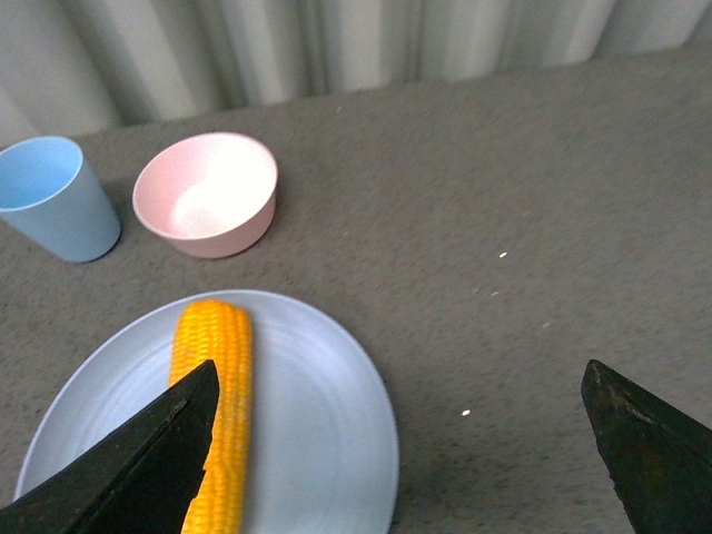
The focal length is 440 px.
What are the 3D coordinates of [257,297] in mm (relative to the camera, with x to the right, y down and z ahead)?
(-72, 18, 321)

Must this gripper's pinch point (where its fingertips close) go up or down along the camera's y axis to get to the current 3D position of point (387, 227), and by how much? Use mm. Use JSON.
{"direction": "up", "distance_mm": 62}

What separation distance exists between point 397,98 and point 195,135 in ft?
0.747

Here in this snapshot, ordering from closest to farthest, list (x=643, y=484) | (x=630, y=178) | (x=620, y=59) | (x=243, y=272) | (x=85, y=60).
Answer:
(x=643, y=484) < (x=243, y=272) < (x=630, y=178) < (x=85, y=60) < (x=620, y=59)

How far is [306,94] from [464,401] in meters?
0.397

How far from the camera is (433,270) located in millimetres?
364

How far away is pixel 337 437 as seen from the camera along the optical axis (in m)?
0.284

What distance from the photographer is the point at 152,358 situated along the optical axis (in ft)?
1.033

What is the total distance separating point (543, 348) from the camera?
1.059ft

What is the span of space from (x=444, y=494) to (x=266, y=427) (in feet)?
0.394

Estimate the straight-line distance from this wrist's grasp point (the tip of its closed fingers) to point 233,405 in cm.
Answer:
19.4

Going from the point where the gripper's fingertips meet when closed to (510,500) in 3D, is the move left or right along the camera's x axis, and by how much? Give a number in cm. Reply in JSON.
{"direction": "right", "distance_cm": 8.6}

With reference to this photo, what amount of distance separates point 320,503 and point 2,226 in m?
0.388

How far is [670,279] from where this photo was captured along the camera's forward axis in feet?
1.154

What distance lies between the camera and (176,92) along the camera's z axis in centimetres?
47.9

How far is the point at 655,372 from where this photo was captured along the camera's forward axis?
0.310 m

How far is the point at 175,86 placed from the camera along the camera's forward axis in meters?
0.471

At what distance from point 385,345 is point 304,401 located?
0.236 ft

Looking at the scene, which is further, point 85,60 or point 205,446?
point 85,60

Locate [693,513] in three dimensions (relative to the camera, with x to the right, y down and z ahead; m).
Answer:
(0.055, 0.039, 0.072)

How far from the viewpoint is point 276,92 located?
50.3 cm

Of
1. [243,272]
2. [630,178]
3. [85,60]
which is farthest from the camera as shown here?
[85,60]

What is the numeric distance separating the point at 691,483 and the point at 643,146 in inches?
18.30

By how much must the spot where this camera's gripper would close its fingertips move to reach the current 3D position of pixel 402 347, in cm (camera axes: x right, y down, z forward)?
(2.6, 3.3, 22.6)

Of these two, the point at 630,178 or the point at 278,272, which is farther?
the point at 630,178

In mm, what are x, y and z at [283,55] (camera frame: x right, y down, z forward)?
(-78, -232, 471)

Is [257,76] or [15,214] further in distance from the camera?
[257,76]
